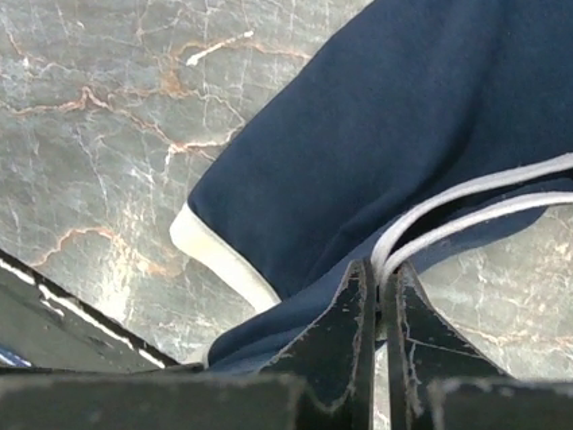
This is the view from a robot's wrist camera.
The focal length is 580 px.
Query: Less than 20 cm from the camera: is that where pixel 194,264 is? Reply YES or NO.
Result: NO
Query: What depth would a depth sensor at the camera report for the navy cloth located at 469,82, in cm?
Result: 18.2 cm from the camera.
Query: How far into the scene is pixel 335,144, counting from the camera, in cm?
Result: That's 21.4 cm.
Query: Measure the straight-line distance from pixel 335,144 to the navy cloth located at 469,82. Measure in cm.
Result: 5.5 cm or so.
Query: Checking: how far is pixel 428,183 from my camera right now, in cm?
Result: Roughly 20.1 cm.
